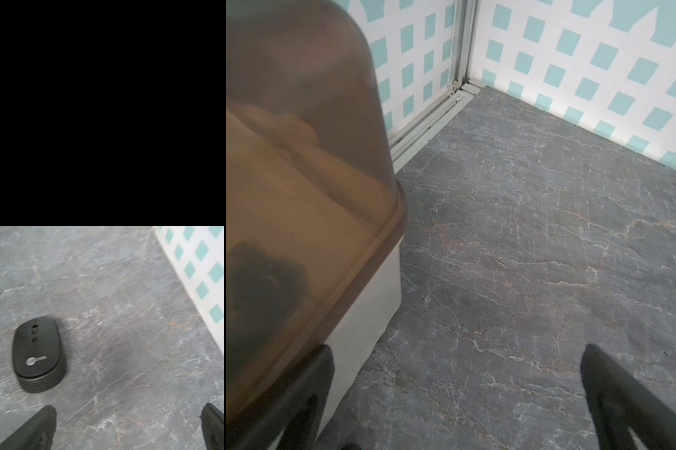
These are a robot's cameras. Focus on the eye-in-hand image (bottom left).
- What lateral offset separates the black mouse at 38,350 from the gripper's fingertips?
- 11.6 cm to the left
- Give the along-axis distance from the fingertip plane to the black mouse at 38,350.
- 9.8 cm
